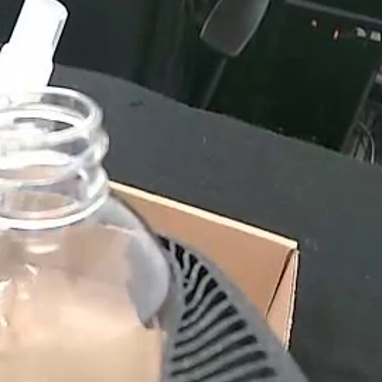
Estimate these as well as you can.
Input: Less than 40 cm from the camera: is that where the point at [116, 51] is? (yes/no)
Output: no
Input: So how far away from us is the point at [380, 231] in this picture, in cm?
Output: I'd say 40.4 cm.
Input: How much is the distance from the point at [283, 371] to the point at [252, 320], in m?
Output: My estimate is 0.011 m.
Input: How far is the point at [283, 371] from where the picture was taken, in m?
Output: Approximately 0.095 m.
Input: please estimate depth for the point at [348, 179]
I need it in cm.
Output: Estimated at 44.1 cm.
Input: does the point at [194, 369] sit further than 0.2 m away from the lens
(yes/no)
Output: no
